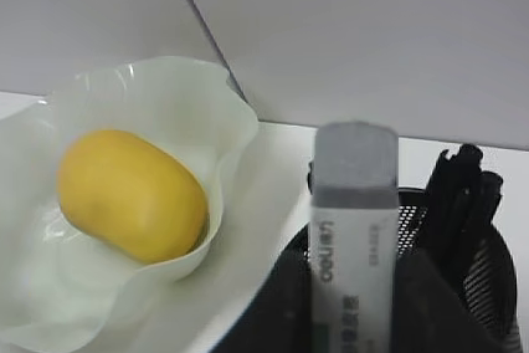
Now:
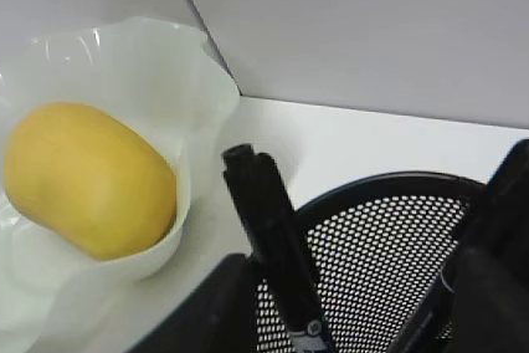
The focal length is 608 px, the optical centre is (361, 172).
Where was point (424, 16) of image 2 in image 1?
[411, 58]
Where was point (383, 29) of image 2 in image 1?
[378, 68]
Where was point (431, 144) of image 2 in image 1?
[421, 163]
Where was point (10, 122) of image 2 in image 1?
[57, 146]
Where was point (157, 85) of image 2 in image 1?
[185, 113]
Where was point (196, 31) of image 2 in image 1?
[220, 68]
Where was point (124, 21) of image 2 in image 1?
[156, 58]
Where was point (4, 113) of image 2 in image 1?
[52, 139]
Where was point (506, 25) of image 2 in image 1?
[478, 66]
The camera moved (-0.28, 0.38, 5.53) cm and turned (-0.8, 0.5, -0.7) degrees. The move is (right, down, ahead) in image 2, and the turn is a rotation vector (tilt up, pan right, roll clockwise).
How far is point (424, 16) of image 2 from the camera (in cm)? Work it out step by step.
Same point in image 1: (411, 58)
Lens distortion: small
Without the rotation = (411, 58) rotated by (0.8, -0.5, 0.7) degrees = (407, 50)
Disparity in y = 50 - 16 = 34 px
Pixels from centre = 50 - 172 = -122 px
Depth = (focal length · move down - pixels from centre · move ahead) / disparity = (608 · 0.38 - (-122) · 5.53) / 34 = (231.04 - (-674.66)) / 34 = 905.7 / 34 = 26.6 cm
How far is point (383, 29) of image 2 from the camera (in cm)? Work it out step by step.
Same point in image 1: (378, 68)
Lens distortion: small
Without the rotation = (378, 68) rotated by (0.8, -0.5, 0.7) degrees = (374, 59)
Disparity in y = 59 - 29 = 30 px
Pixels from centre = 59 - 172 = -113 px
Depth = (focal length · move down - pixels from centre · move ahead) / disparity = (608 · 0.38 - (-113) · 5.53) / 30 = (231.04 - (-624.89)) / 30 = 855.93 / 30 = 28.5 cm
